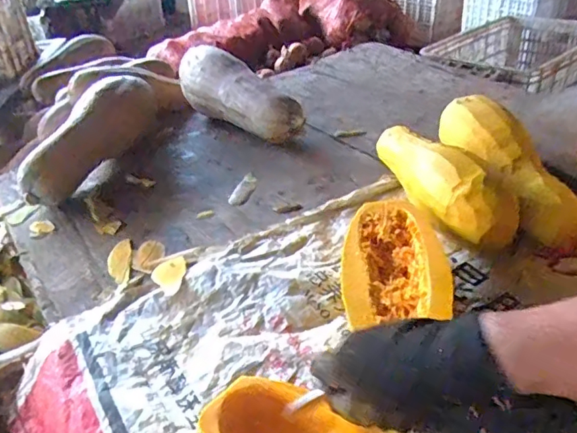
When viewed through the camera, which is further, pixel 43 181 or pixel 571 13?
pixel 571 13

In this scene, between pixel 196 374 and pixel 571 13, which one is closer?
pixel 196 374

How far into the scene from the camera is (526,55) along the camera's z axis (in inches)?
75.61

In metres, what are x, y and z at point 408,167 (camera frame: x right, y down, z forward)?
(0.166, -0.068, 0.712)

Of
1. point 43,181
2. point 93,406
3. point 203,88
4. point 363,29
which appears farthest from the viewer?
point 363,29

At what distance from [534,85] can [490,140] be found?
0.757m

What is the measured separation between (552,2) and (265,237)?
224.4 cm

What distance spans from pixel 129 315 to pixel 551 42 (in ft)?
6.208

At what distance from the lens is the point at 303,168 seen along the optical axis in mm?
867

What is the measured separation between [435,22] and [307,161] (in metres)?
1.934

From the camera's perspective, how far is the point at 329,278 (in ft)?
2.060

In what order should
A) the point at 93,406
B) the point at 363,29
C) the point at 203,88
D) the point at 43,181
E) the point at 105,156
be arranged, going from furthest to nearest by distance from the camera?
the point at 363,29 → the point at 203,88 → the point at 105,156 → the point at 43,181 → the point at 93,406

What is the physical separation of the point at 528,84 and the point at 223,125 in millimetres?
813

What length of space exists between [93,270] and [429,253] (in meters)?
0.448

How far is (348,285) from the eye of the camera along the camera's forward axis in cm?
55.4

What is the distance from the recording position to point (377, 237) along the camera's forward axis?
2.026 ft

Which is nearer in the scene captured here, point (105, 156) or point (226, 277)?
point (226, 277)

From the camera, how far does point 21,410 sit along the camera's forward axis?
595mm

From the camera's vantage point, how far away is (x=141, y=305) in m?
0.629

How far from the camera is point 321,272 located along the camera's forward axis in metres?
0.637

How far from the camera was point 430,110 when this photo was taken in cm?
103.3

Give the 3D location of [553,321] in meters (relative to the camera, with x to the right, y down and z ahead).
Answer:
(0.152, 0.060, 0.295)

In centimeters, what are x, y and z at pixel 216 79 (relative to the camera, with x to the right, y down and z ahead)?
(-14.0, -26.7, 100.1)
